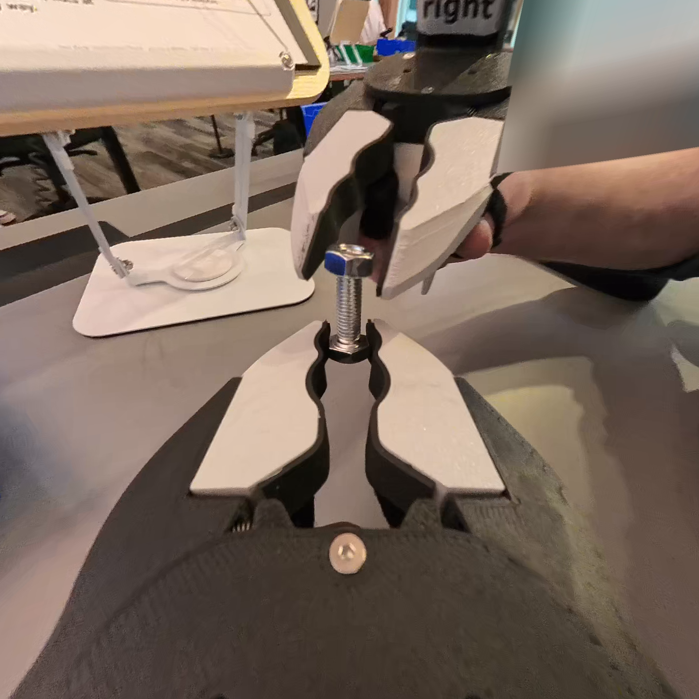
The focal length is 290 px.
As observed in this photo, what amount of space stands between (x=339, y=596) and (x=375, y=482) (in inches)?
1.29

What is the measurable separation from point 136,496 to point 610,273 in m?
0.432

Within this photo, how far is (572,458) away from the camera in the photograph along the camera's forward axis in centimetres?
20.9

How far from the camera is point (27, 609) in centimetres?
14.3

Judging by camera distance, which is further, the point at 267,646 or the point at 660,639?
the point at 660,639

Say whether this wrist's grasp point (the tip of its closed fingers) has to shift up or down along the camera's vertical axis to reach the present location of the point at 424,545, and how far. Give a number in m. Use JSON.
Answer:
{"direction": "down", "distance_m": 0.044}

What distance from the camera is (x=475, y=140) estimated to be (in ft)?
0.374

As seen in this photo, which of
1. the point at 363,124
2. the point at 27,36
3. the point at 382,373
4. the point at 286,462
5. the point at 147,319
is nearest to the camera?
the point at 286,462

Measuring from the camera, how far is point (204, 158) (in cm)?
275.0

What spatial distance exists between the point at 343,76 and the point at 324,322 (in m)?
2.556

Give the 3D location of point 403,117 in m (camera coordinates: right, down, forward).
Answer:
(0.026, -0.110, 0.140)

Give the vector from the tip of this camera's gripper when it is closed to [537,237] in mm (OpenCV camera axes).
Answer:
(144, -75, 83)

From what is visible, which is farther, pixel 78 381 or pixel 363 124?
pixel 78 381

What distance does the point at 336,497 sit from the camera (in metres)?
0.184

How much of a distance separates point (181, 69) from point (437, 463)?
0.270m

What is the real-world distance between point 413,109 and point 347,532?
6.63 inches

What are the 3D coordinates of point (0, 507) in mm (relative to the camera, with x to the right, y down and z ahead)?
(-203, 92, 171)

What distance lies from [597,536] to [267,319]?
0.294 metres

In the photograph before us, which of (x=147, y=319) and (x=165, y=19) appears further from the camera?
(x=147, y=319)

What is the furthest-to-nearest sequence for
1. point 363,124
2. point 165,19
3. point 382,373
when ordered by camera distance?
point 165,19 → point 363,124 → point 382,373

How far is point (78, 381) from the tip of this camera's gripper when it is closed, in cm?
23.4

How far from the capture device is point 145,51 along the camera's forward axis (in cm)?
17.6

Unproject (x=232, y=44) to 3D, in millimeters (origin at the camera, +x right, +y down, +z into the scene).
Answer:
(-89, -232, 223)

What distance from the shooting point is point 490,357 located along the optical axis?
27.1cm

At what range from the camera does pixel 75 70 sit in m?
0.157

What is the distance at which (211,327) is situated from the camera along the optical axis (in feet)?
0.912

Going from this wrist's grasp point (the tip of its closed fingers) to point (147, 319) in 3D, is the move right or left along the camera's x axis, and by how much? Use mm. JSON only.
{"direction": "left", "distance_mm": 190}
